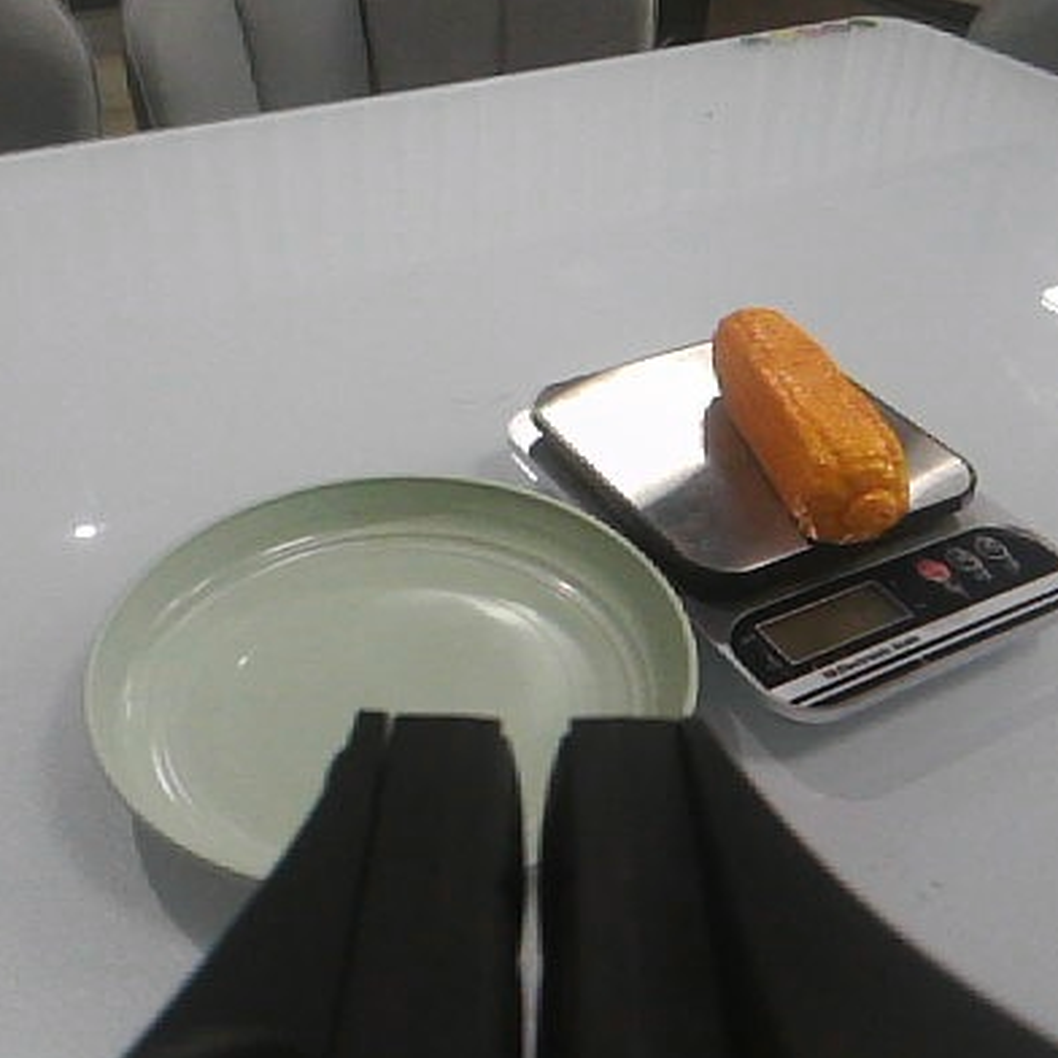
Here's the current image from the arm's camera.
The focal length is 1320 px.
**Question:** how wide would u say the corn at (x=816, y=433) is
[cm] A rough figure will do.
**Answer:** 4 centimetres

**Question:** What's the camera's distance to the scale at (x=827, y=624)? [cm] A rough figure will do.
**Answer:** Somewhere near 46 centimetres.

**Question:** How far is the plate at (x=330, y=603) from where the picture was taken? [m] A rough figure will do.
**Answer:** Estimated at 0.49 metres.

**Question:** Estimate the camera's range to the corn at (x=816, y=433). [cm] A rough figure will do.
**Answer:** Its depth is about 46 centimetres.

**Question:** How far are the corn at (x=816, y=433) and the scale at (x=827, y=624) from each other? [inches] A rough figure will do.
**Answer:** Approximately 3 inches.

